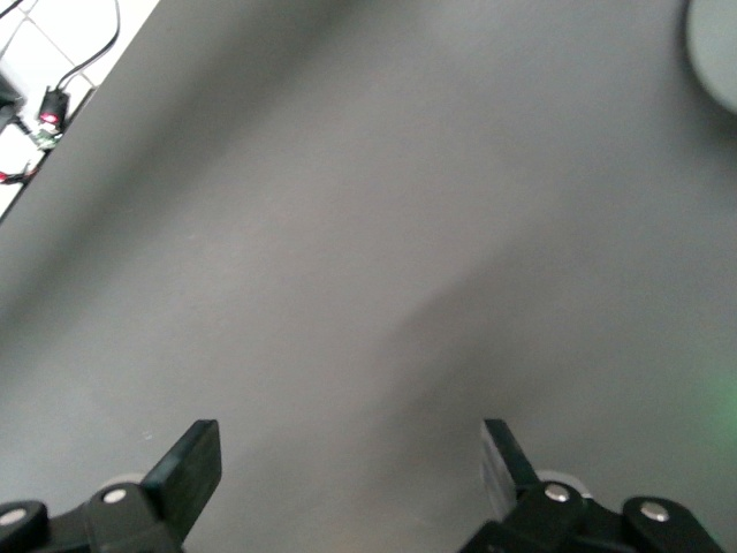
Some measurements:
Which of the two, the spot at column 681, row 330 or the spot at column 39, row 351, is further from the camera? Tell me briefly.

The spot at column 39, row 351 is more distant.

Compared to the spot at column 594, row 125, how much farther from the lens is the spot at column 60, row 146? Tell me briefly.

About 126 millimetres further away.

What's the depth of the spot at column 419, row 468 in this frame? Tell me briefly.

Roughly 726 millimetres.

